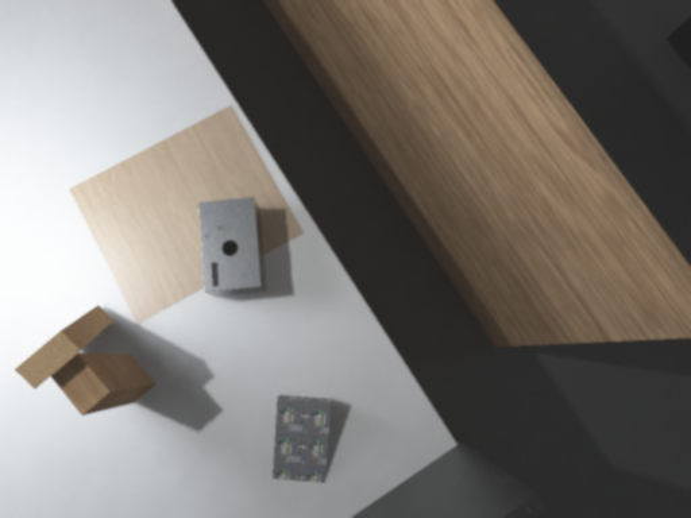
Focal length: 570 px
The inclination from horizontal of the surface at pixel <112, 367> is 90°.
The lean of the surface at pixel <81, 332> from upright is 0°.
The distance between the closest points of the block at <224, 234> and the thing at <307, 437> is 189 mm.
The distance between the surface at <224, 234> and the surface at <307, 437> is 381 mm.
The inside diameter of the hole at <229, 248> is 29 mm.
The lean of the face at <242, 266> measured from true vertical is 90°.
